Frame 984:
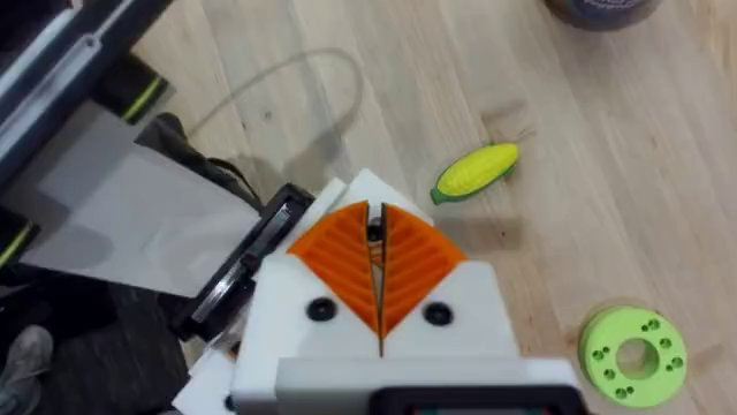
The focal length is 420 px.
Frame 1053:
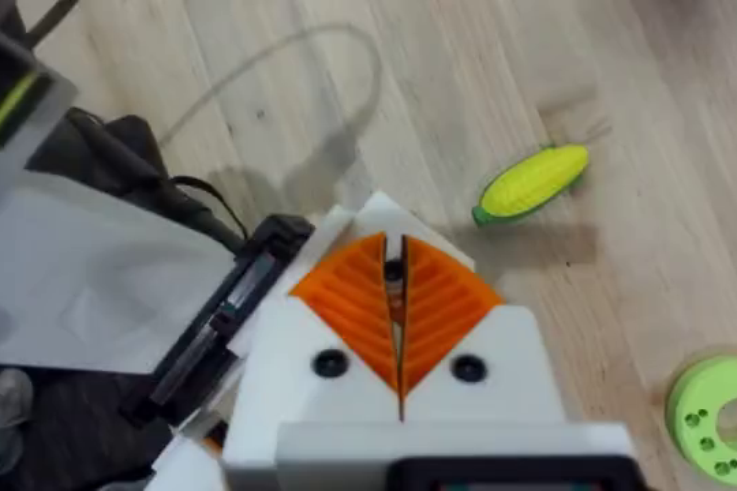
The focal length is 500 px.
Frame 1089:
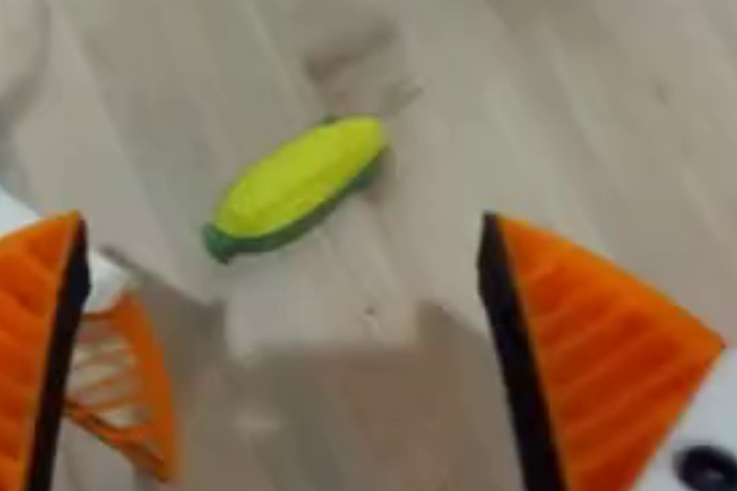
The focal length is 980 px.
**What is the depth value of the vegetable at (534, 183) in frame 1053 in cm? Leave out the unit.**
34.8

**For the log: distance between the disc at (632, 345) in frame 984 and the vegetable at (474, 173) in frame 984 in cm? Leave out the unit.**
22.3

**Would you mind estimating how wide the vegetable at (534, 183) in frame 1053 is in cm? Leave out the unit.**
3.4

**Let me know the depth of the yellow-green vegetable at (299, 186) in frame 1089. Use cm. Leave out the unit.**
42.1

